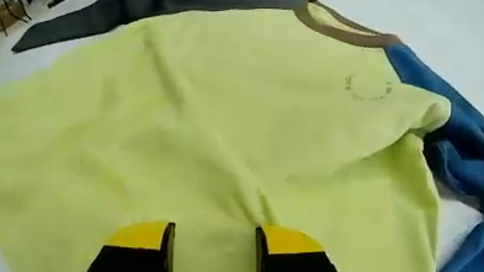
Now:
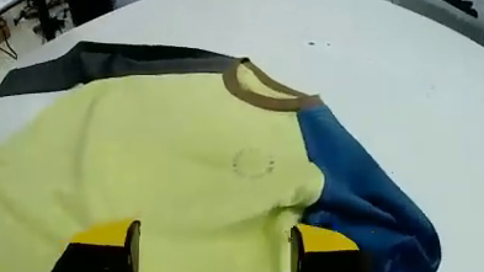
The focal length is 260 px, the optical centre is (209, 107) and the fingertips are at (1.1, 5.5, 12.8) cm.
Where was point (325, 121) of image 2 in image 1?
[413, 57]
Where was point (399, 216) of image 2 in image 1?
out of view
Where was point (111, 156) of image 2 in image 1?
[186, 89]
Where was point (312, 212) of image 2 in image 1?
[433, 140]
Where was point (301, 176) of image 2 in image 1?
[426, 97]
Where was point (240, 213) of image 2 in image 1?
[367, 142]
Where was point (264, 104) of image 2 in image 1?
[346, 38]
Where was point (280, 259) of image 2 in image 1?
[426, 183]
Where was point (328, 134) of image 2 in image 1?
[421, 70]
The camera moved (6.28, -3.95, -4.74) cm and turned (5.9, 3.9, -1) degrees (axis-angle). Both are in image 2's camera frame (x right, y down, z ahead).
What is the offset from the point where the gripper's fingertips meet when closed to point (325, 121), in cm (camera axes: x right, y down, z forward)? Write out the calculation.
Match in image 1: (413, 57)
Lens distortion: too large to triangulate
Estimated depth ~ 26.2 cm
Right of the camera ~ 12.5 cm
Down from the camera ~ 1.5 cm
Offset = (right, down, depth) - fingertips = (12.5, 1.5, 26.2) - (1.1, 5.5, 12.8) = (11.4, -4.0, 13.4) cm
If I closed now, would that point be between the fingertips? no
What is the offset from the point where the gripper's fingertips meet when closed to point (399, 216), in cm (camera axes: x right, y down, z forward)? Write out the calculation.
Match in image 1: out of view, so can't triangulate
Estimated depth ~ 15.0 cm
Right of the camera ~ 14.9 cm
Down from the camera ~ 8.5 cm
Offset = (right, down, depth) - fingertips = (14.9, 8.5, 15.0) - (1.1, 5.5, 12.8) = (13.8, 3.0, 2.2) cm
If I closed now, would that point be between the fingertips? no
